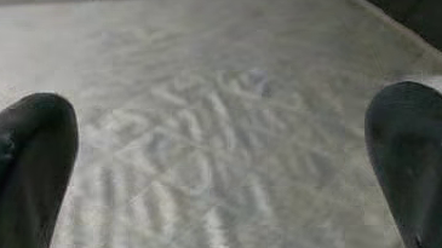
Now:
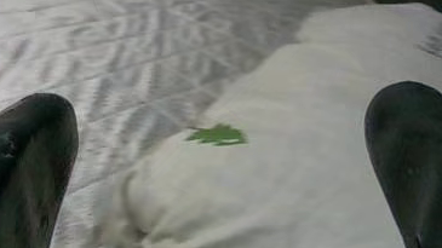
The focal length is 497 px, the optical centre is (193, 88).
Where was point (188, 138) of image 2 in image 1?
out of view
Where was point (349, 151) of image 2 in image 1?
out of view
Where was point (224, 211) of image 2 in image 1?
out of view
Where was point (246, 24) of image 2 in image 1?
[313, 91]
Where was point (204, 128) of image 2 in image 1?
out of view
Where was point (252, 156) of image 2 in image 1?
out of view
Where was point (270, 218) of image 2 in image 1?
out of view
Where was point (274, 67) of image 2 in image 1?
out of view
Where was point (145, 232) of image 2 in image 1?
out of view
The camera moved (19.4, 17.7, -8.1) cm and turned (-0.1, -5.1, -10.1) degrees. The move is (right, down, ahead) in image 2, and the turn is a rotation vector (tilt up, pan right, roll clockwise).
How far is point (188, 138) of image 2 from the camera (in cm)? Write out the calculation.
Same point in image 1: out of view, so can't triangulate
Estimated depth ~ 41.4 cm
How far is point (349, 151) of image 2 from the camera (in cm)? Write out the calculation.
Same point in image 1: out of view, so can't triangulate
Estimated depth ~ 37.4 cm
